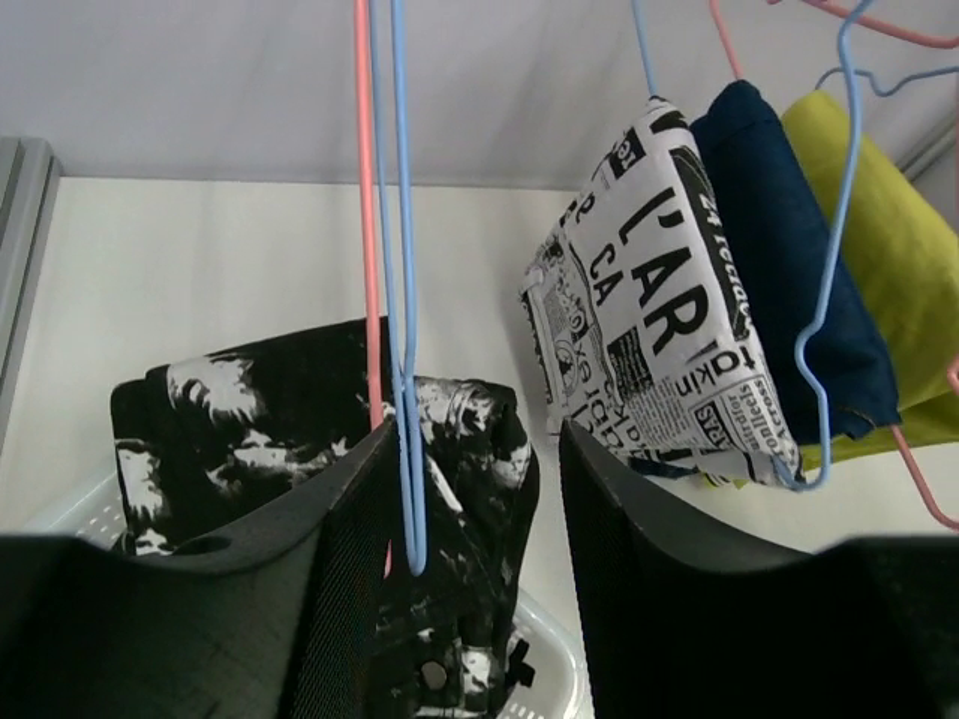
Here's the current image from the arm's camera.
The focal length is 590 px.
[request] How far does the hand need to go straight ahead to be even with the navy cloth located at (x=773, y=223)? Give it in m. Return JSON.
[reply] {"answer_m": 0.220}
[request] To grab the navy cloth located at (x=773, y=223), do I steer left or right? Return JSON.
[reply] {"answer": "right"}
